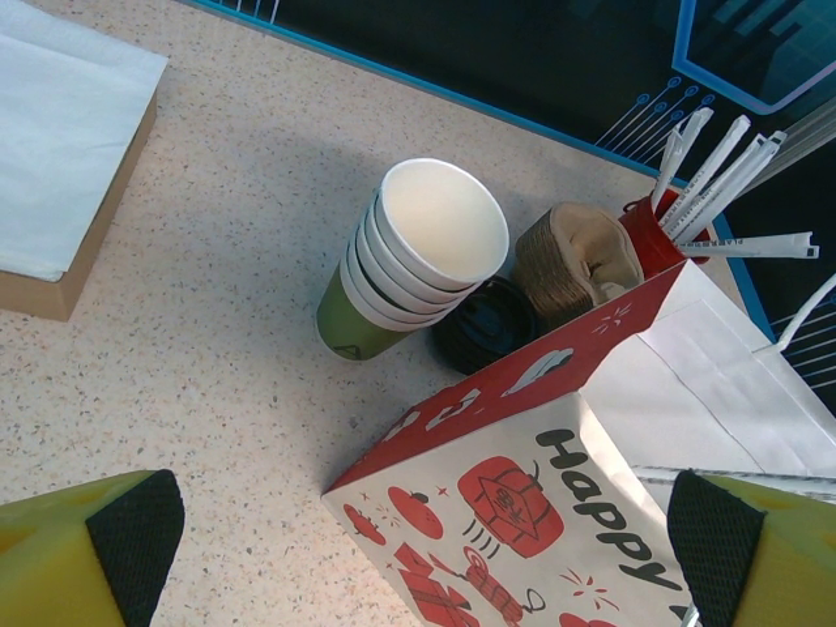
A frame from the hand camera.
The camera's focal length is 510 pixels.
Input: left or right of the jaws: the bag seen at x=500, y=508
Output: Looks like right.
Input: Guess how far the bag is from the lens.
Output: Somewhere near 0.217 m.
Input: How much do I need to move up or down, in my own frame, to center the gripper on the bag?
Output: Just 0.101 m down.
